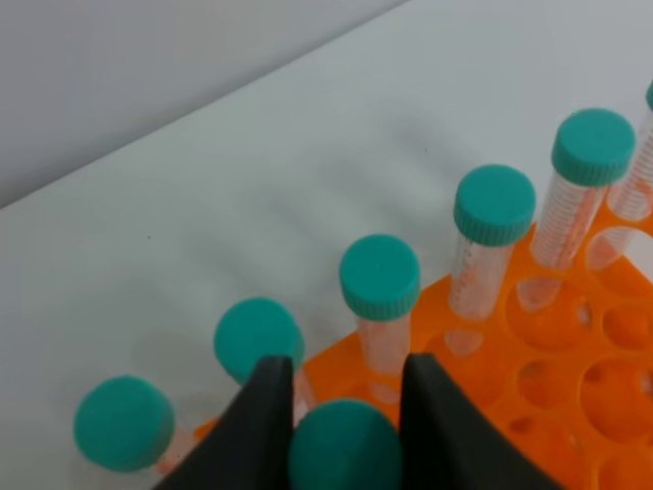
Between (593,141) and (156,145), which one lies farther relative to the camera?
(156,145)

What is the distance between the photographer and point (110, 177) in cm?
35.1

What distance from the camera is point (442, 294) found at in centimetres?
22.9

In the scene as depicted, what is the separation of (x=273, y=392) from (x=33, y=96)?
10.95 inches

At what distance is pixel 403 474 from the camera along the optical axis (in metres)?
0.109

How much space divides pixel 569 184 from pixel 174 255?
204 mm

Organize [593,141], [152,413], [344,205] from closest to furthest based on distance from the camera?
[152,413] < [593,141] < [344,205]

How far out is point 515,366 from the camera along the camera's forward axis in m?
0.219

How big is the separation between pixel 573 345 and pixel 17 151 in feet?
0.962

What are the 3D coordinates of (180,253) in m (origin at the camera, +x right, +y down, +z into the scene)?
(-0.079, 0.003, 0.321)

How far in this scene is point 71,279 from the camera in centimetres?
31.8

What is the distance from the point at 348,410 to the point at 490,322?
125 mm

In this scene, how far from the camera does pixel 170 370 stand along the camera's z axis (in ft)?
0.945

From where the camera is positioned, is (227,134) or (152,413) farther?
(227,134)

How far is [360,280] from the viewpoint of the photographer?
16.4cm

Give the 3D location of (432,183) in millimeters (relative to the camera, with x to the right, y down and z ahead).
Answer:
(54, -35, 332)

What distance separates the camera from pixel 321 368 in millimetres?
213
